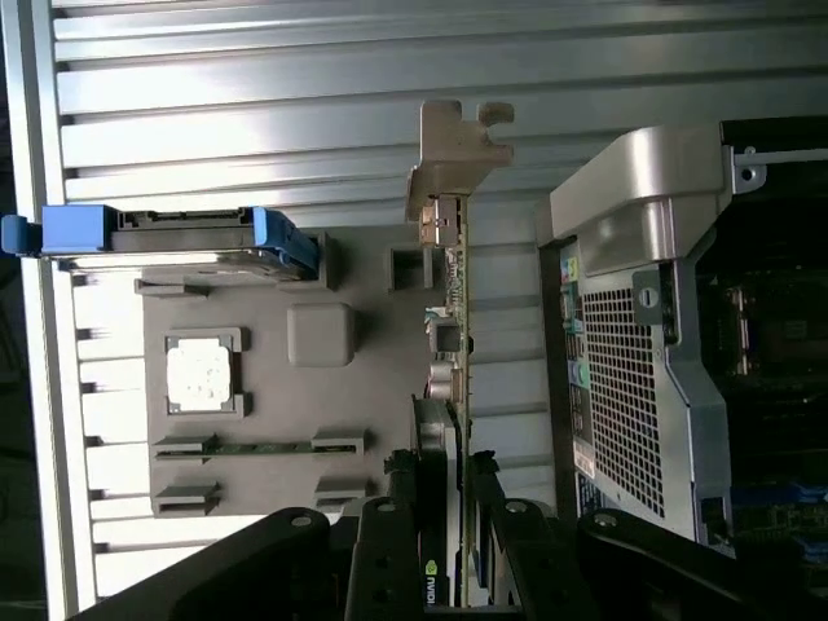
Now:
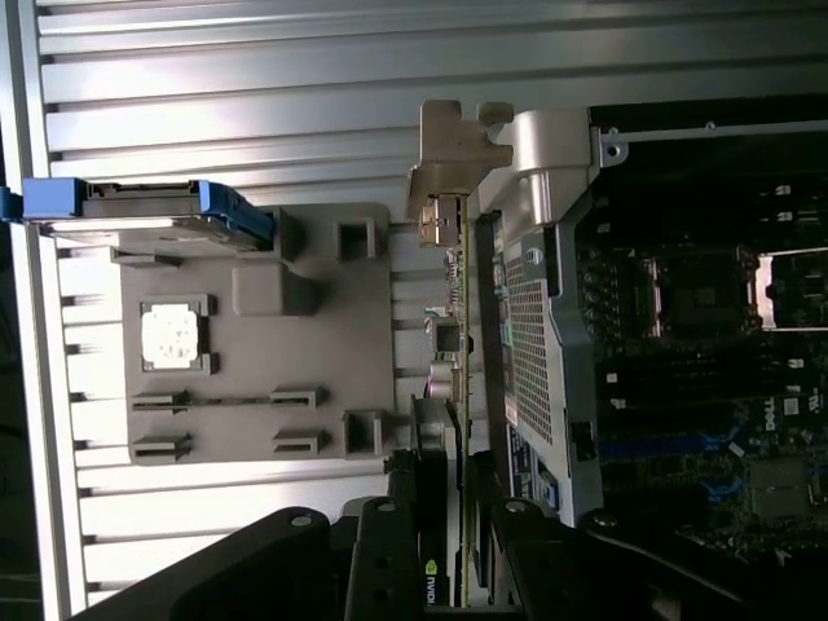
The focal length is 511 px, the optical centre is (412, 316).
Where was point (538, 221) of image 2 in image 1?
[656, 257]
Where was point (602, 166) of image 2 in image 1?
[734, 192]
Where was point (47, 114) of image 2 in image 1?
[62, 126]
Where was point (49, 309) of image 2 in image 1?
[63, 343]
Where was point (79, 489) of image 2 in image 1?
[94, 544]
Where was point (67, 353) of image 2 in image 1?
[83, 392]
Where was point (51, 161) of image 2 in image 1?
[65, 178]
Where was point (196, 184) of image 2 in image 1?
[248, 212]
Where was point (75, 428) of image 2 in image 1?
[91, 477]
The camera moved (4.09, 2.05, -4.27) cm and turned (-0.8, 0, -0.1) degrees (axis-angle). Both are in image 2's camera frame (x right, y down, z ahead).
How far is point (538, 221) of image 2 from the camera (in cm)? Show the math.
Same point in image 1: (656, 257)
Lens distortion: small
Without the rotation = (656, 257) rotated by (0.8, 0, 0.1) degrees = (657, 250)
Parallax in x = 657 - 538 = 119 px
Pixels from centre = 657 - 412 = 245 px
Depth = (focal length × move right - pixels from centre × move ahead) / parallax = (511 × 4.09 - 245 × (-4.27)) / 119 = (2089.99 - (-1046.15)) / 119 = 3136.14 / 119 = 26.4 cm
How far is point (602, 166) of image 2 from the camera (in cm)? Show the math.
Same point in image 1: (734, 192)
Lens distortion: small
Without the rotation = (734, 192) rotated by (0.8, 0, 0.1) degrees = (735, 185)
Parallax in x = 735 - 602 = 133 px
Pixels from centre = 735 - 412 = 323 px
Depth = (focal length × move right - pixels from centre × move ahead) / parallax = (511 × 4.09 - 323 × (-4.27)) / 133 = (2089.99 - (-1379.21)) / 133 = 3469.2 / 133 = 26.1 cm
